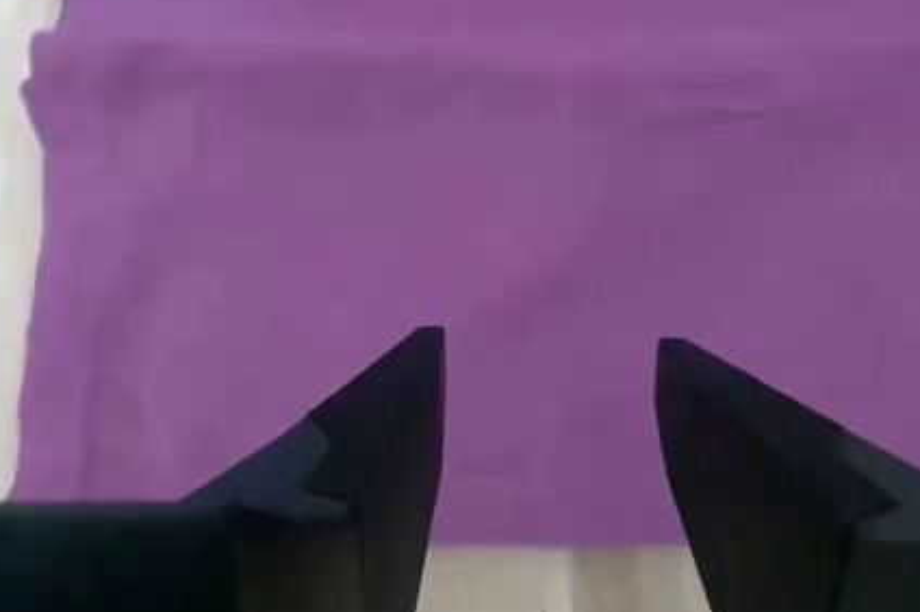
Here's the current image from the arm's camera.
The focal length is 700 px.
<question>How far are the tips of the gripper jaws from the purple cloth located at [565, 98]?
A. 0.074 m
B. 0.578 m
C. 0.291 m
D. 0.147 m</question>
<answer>A. 0.074 m</answer>
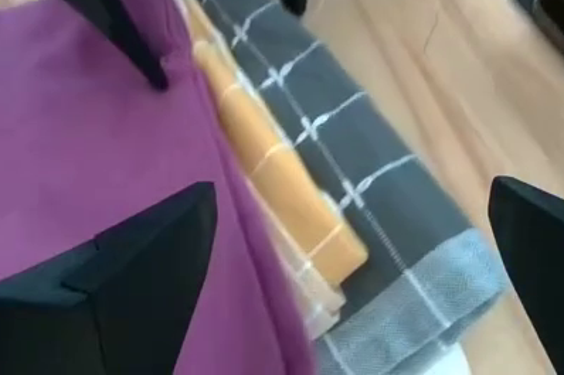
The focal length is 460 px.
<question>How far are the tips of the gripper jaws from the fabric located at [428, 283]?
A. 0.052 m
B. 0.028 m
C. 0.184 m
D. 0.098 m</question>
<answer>A. 0.052 m</answer>
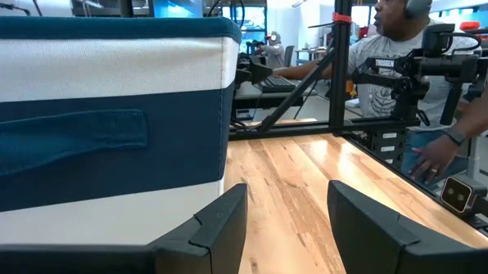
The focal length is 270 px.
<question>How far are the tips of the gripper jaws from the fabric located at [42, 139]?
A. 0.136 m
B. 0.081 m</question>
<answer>A. 0.136 m</answer>
